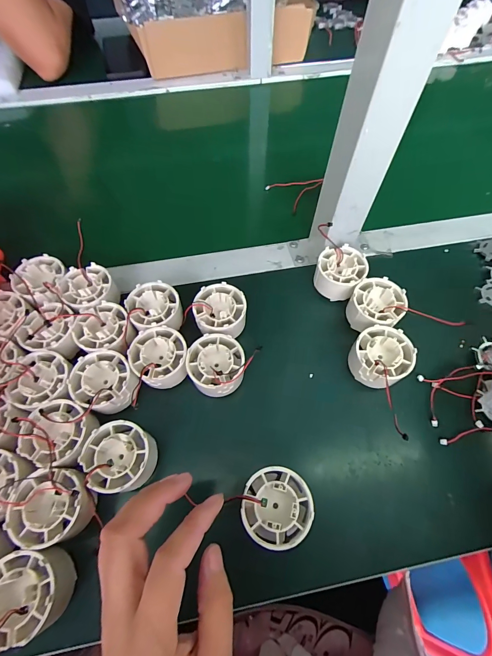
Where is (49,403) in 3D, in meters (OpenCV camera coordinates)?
(-0.168, 0.064, 0.269)

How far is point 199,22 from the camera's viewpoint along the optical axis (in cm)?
55.4

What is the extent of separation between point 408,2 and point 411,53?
0.028 meters

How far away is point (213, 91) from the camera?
61.3 centimetres

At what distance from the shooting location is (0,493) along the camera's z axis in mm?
235

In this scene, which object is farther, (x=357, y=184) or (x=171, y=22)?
(x=171, y=22)

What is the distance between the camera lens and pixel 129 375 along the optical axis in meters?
0.277

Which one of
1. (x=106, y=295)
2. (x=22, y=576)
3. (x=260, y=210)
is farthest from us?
(x=260, y=210)

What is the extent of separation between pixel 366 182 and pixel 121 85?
21.96 inches

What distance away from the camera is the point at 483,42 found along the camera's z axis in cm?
67.7

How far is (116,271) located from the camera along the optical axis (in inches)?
14.92

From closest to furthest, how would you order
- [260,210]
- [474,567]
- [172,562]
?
[172,562]
[474,567]
[260,210]

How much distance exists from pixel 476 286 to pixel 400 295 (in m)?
0.124

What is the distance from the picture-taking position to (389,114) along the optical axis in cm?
23.5

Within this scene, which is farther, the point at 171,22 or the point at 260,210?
the point at 260,210

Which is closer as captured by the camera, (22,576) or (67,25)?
(22,576)

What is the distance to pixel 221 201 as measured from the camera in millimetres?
1141

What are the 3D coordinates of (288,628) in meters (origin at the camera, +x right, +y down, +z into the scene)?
(0.050, 0.351, 0.367)

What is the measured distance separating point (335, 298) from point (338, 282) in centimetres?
3.1

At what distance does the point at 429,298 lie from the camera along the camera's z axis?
357mm

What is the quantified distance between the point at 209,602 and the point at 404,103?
34.6cm

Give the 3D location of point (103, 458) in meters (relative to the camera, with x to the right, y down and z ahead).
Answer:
(-0.116, 0.107, 0.257)

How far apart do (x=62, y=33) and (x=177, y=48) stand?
0.655 feet
